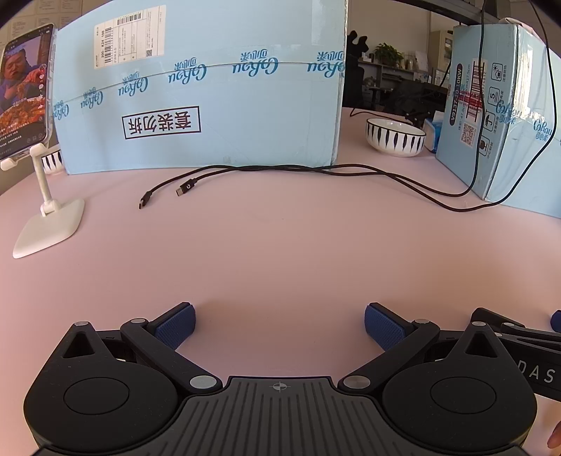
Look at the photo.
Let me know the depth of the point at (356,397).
2.1 inches.
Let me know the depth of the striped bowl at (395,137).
14.8 inches.
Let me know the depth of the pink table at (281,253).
8.0 inches.
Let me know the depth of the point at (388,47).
106.6 inches.
